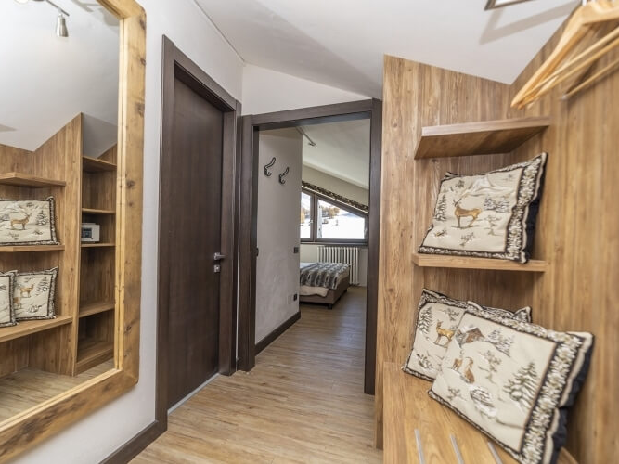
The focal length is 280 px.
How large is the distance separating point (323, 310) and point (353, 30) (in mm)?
3685

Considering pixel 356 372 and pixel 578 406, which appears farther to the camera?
pixel 356 372

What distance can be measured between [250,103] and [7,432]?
2.40 meters

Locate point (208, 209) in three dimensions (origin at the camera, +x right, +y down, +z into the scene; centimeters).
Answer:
(-80, -18, 218)

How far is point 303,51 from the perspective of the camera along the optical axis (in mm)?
1834

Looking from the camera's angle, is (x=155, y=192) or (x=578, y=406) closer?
(x=578, y=406)

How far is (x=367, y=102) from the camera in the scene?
2113 mm

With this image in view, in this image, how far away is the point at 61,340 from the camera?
1.15 m

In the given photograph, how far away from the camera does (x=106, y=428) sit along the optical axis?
131cm

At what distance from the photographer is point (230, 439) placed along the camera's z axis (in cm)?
162

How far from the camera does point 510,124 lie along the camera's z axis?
106 centimetres

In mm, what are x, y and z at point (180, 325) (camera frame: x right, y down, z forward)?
(-896, 645, 1915)

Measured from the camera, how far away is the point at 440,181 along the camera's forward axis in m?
1.42

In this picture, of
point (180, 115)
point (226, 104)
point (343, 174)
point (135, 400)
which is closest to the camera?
point (135, 400)

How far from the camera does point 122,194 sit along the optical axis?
134 cm

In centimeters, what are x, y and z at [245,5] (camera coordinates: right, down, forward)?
(-38, -133, 163)

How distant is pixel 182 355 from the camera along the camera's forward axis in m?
1.95

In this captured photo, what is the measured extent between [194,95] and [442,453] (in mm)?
2374

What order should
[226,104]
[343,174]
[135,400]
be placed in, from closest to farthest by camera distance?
1. [135,400]
2. [226,104]
3. [343,174]

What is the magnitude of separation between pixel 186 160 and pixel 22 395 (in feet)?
4.71

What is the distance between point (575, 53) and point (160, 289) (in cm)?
204

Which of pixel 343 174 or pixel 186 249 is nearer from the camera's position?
pixel 186 249

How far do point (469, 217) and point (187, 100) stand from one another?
1900 mm
